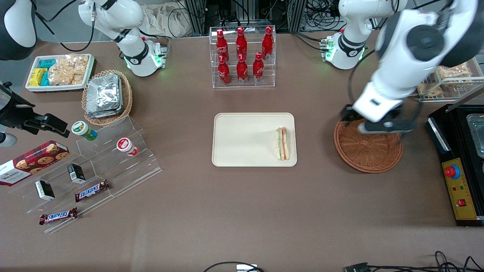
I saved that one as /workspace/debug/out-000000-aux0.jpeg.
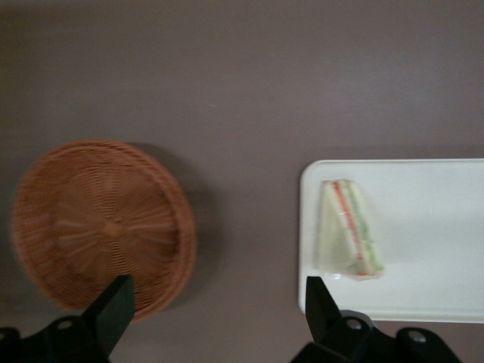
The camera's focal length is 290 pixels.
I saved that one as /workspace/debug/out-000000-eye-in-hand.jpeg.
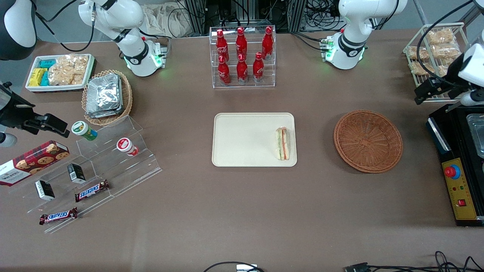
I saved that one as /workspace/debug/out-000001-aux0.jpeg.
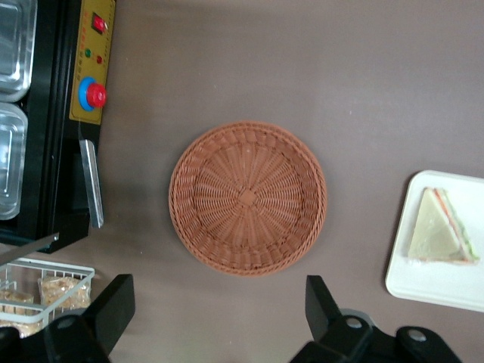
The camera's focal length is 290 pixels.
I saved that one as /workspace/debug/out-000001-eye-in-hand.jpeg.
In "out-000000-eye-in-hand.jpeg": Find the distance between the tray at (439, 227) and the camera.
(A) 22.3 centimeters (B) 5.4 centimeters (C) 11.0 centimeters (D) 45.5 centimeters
(D)
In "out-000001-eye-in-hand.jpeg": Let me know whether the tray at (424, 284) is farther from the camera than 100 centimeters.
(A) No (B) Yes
(A)
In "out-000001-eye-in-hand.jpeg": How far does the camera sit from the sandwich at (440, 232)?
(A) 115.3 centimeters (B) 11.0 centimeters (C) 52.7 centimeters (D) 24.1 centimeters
(C)
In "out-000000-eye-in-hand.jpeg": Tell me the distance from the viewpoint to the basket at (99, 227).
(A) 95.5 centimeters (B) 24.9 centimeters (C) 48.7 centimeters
(C)
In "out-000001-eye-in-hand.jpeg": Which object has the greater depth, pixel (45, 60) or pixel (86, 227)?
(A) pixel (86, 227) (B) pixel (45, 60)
(A)
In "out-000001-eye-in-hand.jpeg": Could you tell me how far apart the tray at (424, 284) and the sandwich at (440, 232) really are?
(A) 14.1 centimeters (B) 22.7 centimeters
(A)
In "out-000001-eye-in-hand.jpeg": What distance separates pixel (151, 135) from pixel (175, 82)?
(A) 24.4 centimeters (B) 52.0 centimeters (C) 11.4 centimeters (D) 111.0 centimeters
(C)
